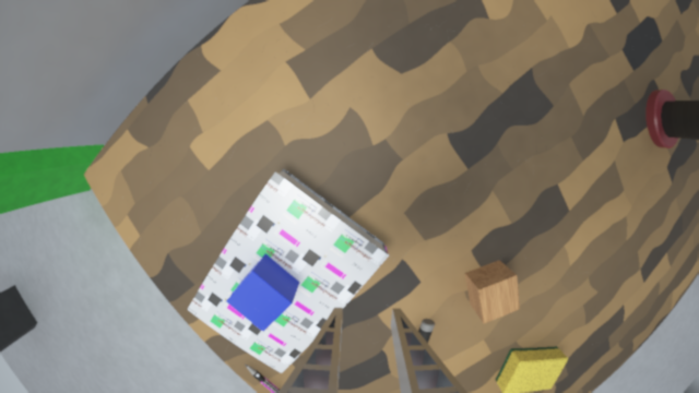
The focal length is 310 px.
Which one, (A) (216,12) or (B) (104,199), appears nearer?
(B) (104,199)

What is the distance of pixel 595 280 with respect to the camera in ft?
1.104

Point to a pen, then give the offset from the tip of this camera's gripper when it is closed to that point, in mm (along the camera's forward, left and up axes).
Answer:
(263,380), offset (193, 124, -180)

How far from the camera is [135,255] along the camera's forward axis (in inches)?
13.09

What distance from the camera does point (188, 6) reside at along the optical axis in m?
0.289

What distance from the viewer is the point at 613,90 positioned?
0.291m

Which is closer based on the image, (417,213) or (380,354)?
(417,213)

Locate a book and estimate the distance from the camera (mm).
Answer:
(300,252), 291 mm

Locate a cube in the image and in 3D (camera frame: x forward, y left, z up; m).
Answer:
(493, 290), at (0.288, -0.149, -0.098)

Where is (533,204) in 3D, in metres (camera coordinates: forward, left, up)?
(0.318, -0.215, -0.010)

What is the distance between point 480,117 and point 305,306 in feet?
0.883

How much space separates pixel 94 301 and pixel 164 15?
1.913 meters

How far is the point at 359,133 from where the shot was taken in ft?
1.005

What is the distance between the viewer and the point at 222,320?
12.06 inches

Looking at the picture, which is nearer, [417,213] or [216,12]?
[417,213]

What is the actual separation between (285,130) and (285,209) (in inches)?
3.24

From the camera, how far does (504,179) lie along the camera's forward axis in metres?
0.313

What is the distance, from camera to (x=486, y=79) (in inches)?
11.60

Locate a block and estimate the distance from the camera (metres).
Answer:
(264,293), 0.251 metres

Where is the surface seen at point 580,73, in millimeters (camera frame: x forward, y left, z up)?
(289, -288, 153)

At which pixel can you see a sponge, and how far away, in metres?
[531,369], 0.322 metres

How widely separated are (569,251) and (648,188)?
186 millimetres
